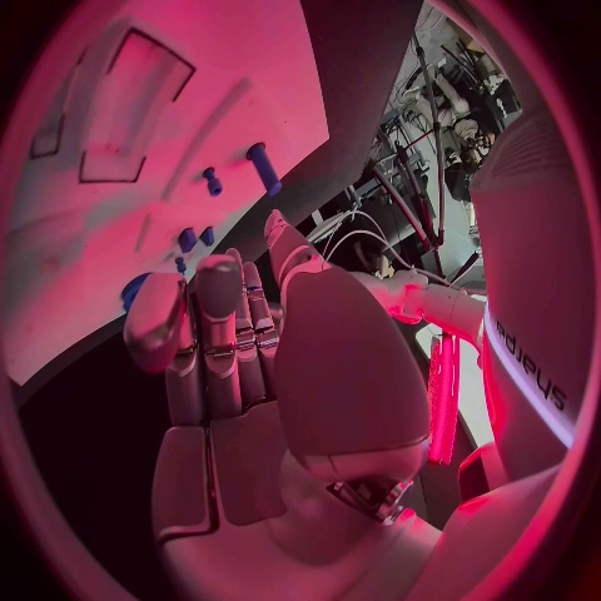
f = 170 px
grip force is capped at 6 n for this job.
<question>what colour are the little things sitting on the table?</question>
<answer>they're blue.</answer>
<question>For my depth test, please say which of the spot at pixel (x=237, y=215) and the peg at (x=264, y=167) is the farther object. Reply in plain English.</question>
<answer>Probably the spot at pixel (x=237, y=215).</answer>
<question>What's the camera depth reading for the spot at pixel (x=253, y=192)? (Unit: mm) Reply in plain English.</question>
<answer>About 223 millimetres from the camera.</answer>
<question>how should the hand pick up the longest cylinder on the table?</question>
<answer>pinch it gently around the middle</answer>
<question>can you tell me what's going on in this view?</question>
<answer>a robot hand is held near a pale table with several small items and some dark corner markings on it. pink light covers most of the scene, and part of the robot's body is on the right. the background is cluttered with cables, poles and other equipment.</answer>
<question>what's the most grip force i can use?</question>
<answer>6 n</answer>
